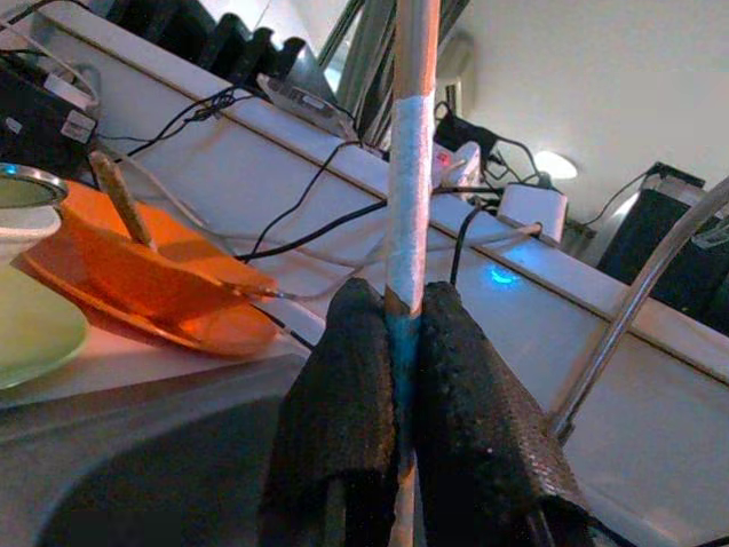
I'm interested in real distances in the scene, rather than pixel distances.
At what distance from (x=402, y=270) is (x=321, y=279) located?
17.27 inches

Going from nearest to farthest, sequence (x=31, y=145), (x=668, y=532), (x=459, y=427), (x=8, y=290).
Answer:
1. (x=459, y=427)
2. (x=8, y=290)
3. (x=668, y=532)
4. (x=31, y=145)

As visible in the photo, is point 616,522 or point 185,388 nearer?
point 185,388

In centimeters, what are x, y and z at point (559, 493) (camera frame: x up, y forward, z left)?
(-2.6, 5.5, -2.3)

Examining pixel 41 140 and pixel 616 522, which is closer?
pixel 616 522

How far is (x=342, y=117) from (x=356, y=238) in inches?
5.19

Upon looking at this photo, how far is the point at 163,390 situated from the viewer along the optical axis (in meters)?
0.268

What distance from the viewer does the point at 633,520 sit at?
437mm

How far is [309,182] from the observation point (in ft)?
1.715

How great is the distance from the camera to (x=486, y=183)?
21.98 inches

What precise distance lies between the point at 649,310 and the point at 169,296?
42.1 cm

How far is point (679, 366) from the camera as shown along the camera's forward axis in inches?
17.32

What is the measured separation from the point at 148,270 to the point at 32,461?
14.7 cm

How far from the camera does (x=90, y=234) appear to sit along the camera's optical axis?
288mm

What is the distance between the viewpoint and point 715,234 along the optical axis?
0.395 meters

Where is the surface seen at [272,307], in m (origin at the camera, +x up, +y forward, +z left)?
(-0.038, 0.525, 0.105)

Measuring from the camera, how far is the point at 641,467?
1.447ft

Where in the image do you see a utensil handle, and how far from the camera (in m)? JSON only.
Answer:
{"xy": [118, 193], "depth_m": 0.236}
